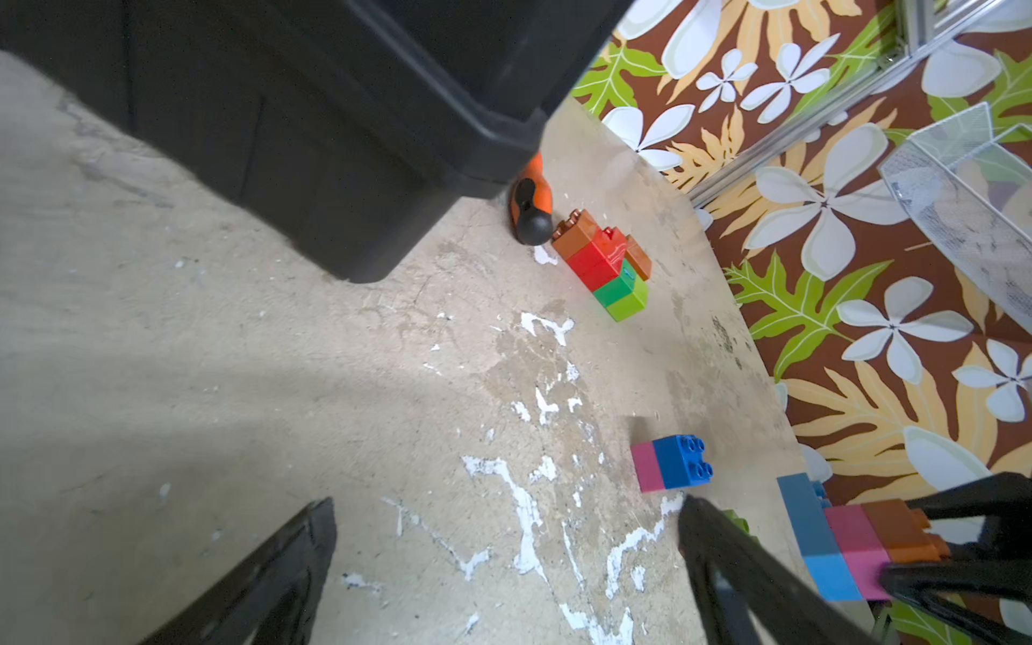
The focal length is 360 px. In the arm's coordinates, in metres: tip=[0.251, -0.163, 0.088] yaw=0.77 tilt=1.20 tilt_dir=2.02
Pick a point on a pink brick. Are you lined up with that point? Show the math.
Pink brick: pixel (858, 540)
Where the gripper would land if it went straight down: (385, 544)
Error right in the picture ~ 0.230 m
Error up in the picture ~ 0.008 m
Picture right, in the arm's axes = (cos(yaw), sin(yaw)) = (cos(0.77), sin(0.77)) = (0.718, 0.696)
Picture up, in the arm's axes = (-sin(yaw), cos(yaw)) = (-0.696, 0.718)
Move = error right * picture right + error up * picture up = 0.230 * (0.718, 0.696) + 0.008 * (-0.696, 0.718) = (0.160, 0.166) m
New position = tip + move = (0.251, -0.163) + (0.160, 0.166) = (0.411, 0.003) m
Distance to move = sqrt(0.160**2 + 0.166**2) = 0.231 m
Lined up (within 0.02 m)? 0.231 >= 0.02, so no
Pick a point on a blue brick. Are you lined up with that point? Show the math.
Blue brick: pixel (818, 547)
Where the gripper would land if it went straight down: (385, 544)
Error right in the picture ~ 0.226 m
Error up in the picture ~ 0.006 m
Picture right, in the arm's axes = (cos(yaw), sin(yaw)) = (cos(0.77), sin(0.77)) = (0.718, 0.696)
Picture up, in the arm's axes = (-sin(yaw), cos(yaw)) = (-0.696, 0.718)
Move = error right * picture right + error up * picture up = 0.226 * (0.718, 0.696) + 0.006 * (-0.696, 0.718) = (0.158, 0.162) m
New position = tip + move = (0.251, -0.163) + (0.158, 0.162) = (0.409, -0.001) m
Distance to move = sqrt(0.158**2 + 0.162**2) = 0.226 m
Lined up (within 0.02 m)? 0.226 >= 0.02, so no
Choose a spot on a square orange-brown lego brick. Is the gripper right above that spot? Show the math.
Square orange-brown lego brick: pixel (901, 525)
Where the gripper would land if it went straight down: (385, 544)
Error right in the picture ~ 0.237 m
Error up in the picture ~ 0.014 m
Picture right, in the arm's axes = (cos(yaw), sin(yaw)) = (cos(0.77), sin(0.77)) = (0.718, 0.696)
Picture up, in the arm's axes = (-sin(yaw), cos(yaw)) = (-0.696, 0.718)
Move = error right * picture right + error up * picture up = 0.237 * (0.718, 0.696) + 0.014 * (-0.696, 0.718) = (0.160, 0.175) m
New position = tip + move = (0.251, -0.163) + (0.160, 0.175) = (0.411, 0.012) m
Distance to move = sqrt(0.160**2 + 0.175**2) = 0.237 m
Lined up (within 0.02 m)? 0.237 >= 0.02, so no
